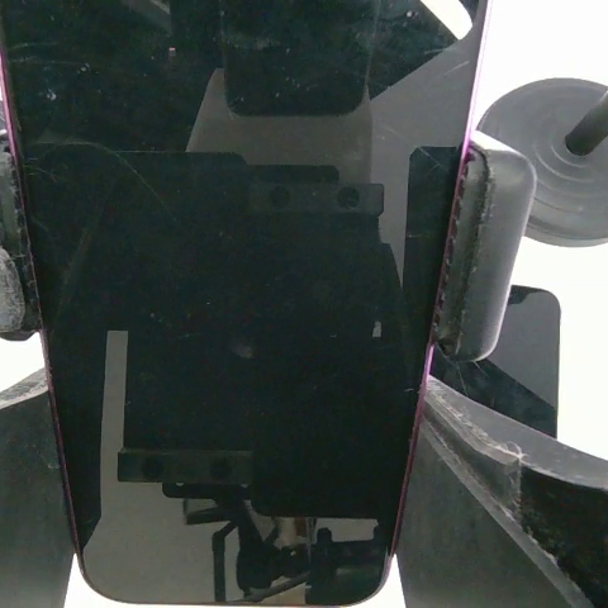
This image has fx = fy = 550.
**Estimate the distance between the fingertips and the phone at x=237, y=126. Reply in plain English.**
Measured from the fingertips, the phone at x=237, y=126 is 8.4 cm away.

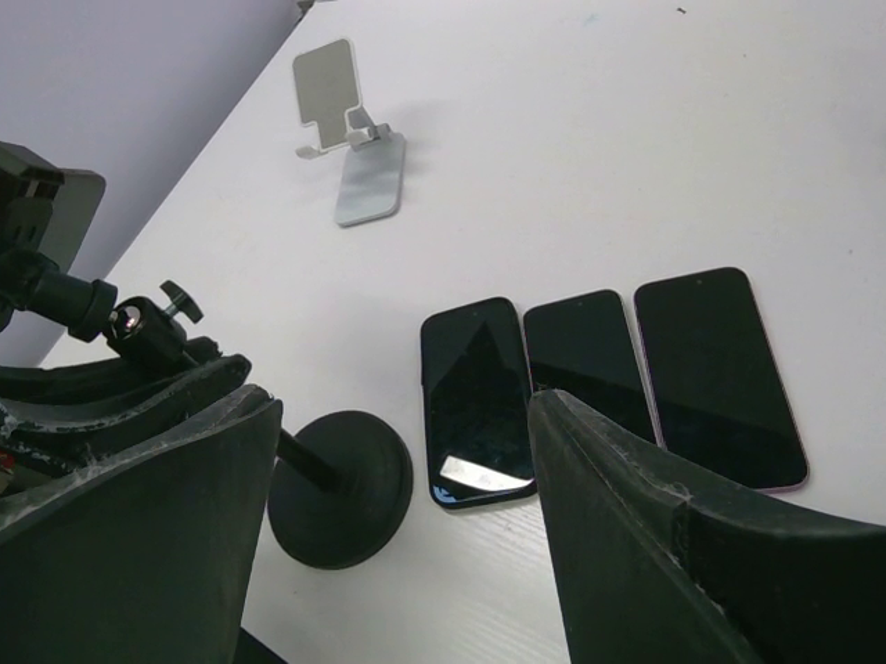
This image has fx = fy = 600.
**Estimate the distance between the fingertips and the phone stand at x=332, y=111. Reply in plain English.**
Measured from the fingertips, the phone stand at x=332, y=111 is 44.2 cm away.

